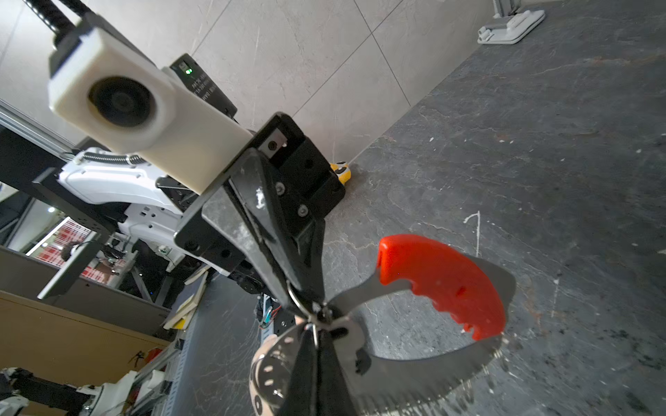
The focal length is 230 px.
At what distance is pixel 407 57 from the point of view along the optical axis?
0.607m

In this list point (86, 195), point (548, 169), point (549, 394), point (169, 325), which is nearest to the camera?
point (549, 394)

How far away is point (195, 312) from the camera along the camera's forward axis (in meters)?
0.792

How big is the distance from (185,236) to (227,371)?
523 millimetres

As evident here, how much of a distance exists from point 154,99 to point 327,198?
10.6 cm

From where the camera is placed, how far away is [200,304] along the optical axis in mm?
802

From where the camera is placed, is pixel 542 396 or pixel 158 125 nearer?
pixel 158 125

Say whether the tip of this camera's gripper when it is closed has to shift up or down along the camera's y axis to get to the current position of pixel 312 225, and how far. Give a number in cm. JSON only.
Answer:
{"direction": "up", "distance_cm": 4.1}

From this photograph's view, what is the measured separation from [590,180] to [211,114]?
15.81 inches

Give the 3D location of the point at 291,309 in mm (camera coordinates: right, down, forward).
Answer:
(-10, 36, 89)

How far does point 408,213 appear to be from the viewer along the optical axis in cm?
42.3

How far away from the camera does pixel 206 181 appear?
0.146 m

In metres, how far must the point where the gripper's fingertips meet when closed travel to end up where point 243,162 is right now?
0.091

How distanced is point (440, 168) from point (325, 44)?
396mm

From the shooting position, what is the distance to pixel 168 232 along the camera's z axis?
40.5cm

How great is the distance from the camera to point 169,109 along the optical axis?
102mm

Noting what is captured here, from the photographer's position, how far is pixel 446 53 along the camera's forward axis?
61.5 centimetres

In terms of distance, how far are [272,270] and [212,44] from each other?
62.4 cm

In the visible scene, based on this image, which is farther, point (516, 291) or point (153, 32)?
point (153, 32)

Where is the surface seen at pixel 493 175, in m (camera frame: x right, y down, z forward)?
(0.266, -0.047, 0.353)

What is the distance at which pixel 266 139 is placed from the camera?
14.8 cm

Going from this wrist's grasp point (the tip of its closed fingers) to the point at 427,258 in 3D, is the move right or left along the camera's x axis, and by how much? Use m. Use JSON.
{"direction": "right", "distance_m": 0.047}

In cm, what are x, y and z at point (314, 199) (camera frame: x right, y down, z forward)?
(-0.3, -0.6, 16.0)

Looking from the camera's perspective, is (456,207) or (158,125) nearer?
(158,125)

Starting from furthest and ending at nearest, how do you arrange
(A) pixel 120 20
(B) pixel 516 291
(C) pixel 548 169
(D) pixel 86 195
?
(A) pixel 120 20 > (D) pixel 86 195 > (C) pixel 548 169 > (B) pixel 516 291

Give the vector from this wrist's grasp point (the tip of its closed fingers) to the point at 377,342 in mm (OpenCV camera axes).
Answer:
(85, 130, 241)

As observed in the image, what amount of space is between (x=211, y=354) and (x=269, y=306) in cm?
22.1
